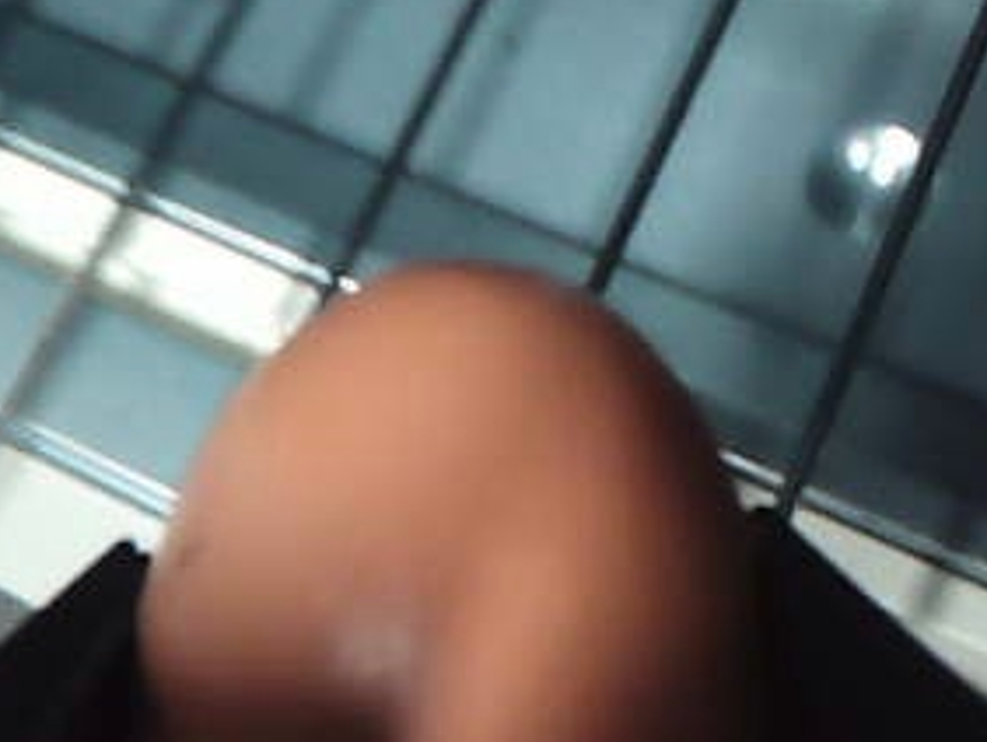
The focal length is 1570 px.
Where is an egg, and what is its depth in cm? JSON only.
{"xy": [446, 614], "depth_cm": 9.2}
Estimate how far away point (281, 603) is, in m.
0.095
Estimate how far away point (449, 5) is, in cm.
22.4
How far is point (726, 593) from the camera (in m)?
0.099
